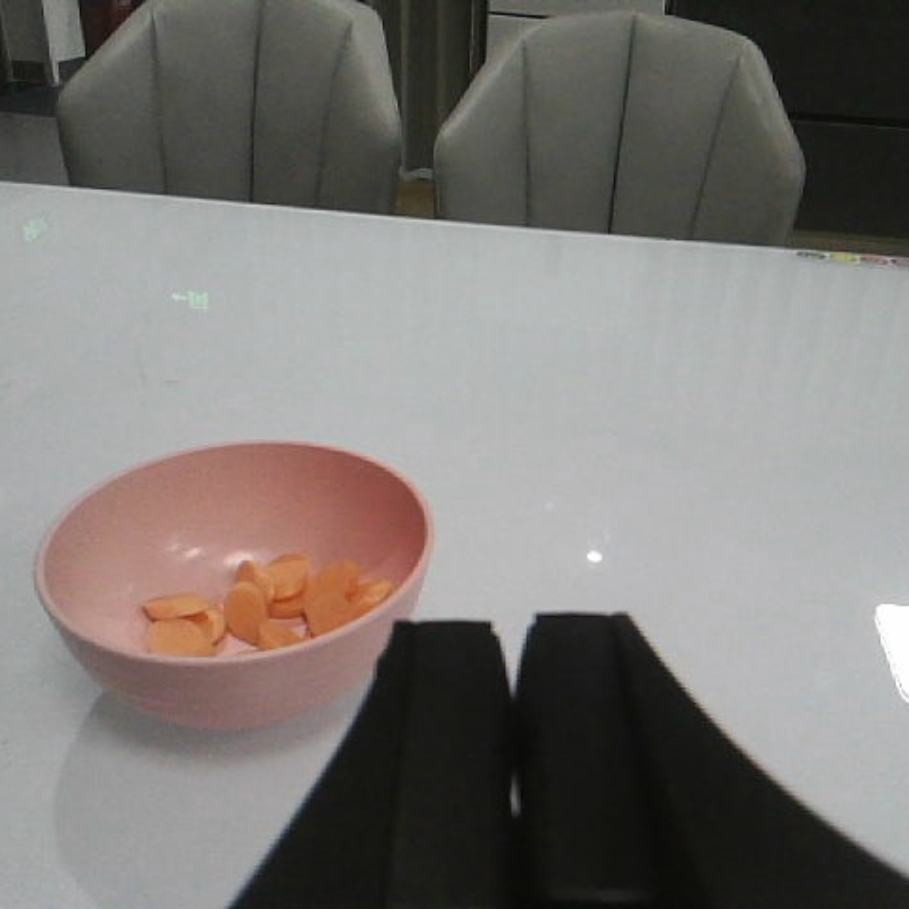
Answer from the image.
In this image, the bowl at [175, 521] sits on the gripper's left.
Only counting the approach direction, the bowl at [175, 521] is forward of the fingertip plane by 242 millimeters.
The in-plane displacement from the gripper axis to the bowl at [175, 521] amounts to 132 millimeters to the left and 95 millimeters down.
